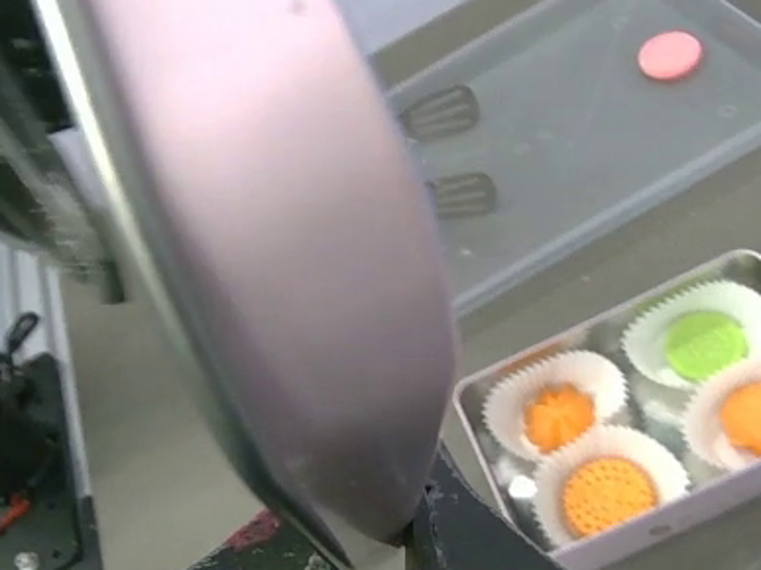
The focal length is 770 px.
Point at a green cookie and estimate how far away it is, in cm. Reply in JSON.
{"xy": [706, 342], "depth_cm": 44.6}
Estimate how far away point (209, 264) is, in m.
0.07
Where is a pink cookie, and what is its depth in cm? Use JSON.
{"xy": [671, 54], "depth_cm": 59.2}
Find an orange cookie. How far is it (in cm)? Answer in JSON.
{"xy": [606, 494], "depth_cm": 41.5}
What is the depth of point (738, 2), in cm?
61.1
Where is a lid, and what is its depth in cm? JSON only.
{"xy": [278, 230], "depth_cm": 7.3}
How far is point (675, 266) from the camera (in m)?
0.50
